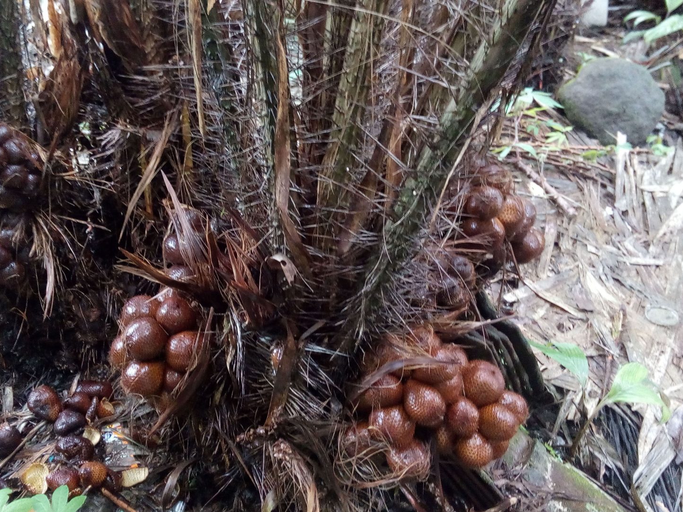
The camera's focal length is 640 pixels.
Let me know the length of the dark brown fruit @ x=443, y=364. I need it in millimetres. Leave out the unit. 51
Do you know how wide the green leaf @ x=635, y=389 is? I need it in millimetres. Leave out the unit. 50
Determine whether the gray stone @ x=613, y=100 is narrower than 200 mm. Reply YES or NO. NO
